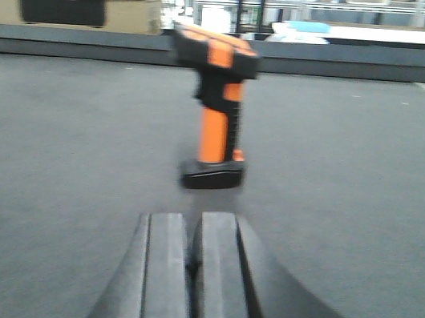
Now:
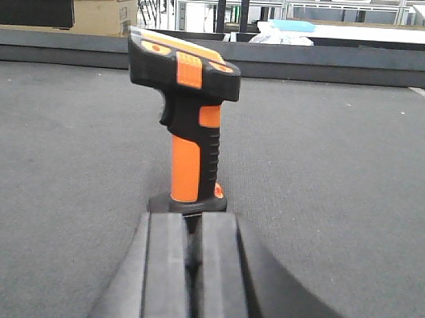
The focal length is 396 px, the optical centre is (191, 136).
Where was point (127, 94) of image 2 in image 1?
[155, 85]
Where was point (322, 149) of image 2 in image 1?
[328, 131]
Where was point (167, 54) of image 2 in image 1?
[203, 41]
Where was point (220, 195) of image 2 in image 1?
[239, 159]
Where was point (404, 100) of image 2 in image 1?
[408, 93]
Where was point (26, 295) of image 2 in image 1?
[90, 223]
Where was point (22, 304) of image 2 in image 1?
[88, 229]
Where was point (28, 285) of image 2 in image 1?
[90, 217]
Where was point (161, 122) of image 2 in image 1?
[192, 96]
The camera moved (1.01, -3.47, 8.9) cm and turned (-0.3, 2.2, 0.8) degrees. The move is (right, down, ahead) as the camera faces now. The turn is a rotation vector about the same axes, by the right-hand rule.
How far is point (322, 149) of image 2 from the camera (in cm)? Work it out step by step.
Same point in image 1: (328, 131)
Lens distortion: small
Without the rotation = (328, 131) rotated by (0.3, -2.2, -0.8) degrees = (311, 127)
Disparity in y = 127 - 149 = -22 px
Pixels from centre = 127 - 136 = -9 px
Depth = (focal length * move down - pixels from centre * move ahead) / disparity = (396 * (-3.47) - (-9) * 8.9) / (-22) = (-1374.12 - (-80.1)) / (-22) = -1294.02 / (-22) = 58.8 cm
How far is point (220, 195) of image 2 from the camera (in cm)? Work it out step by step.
Same point in image 1: (239, 159)
Lens distortion: small
Without the rotation = (239, 159) rotated by (0.3, -2.2, -0.8) degrees = (224, 156)
Disparity in y = 156 - 195 = -39 px
Pixels from centre = 156 - 136 = 20 px
Depth = (focal length * move down - pixels from centre * move ahead) / disparity = (396 * (-3.47) - 20 * 8.9) / (-39) = (-1374.12 - 178) / (-39) = -1552.12 / (-39) = 39.8 cm
